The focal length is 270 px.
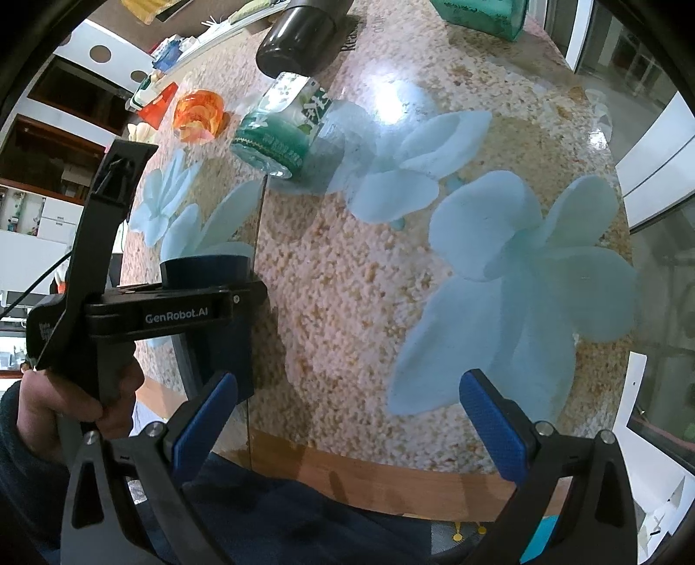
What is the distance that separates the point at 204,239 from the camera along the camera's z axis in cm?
25.0

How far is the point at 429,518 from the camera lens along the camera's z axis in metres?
0.16

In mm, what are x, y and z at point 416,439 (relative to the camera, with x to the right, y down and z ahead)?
(49, 105, 171)

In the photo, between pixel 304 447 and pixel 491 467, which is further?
pixel 304 447

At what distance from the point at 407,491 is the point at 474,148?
276 millimetres

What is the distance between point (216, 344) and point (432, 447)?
0.576 feet

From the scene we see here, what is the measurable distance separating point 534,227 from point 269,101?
0.22 m

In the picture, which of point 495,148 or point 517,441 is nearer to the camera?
point 517,441

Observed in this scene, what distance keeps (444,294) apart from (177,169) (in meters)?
0.37

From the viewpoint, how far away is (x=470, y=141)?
0.17 metres

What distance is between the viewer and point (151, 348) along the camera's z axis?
0.28 metres

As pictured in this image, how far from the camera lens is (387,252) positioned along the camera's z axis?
187 mm

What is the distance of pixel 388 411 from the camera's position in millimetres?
179

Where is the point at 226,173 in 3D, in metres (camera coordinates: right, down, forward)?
(-0.134, -0.133, 0.248)

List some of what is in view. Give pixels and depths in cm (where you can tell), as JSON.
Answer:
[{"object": "dark flask", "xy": [300, 38]}, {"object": "cup", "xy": [203, 268], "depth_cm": 16.3}, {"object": "teal box", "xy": [478, 18]}, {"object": "flower-patterned table", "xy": [347, 303], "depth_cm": 19.4}]

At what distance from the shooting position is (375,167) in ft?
0.63

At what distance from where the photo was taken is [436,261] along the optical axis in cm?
17.5
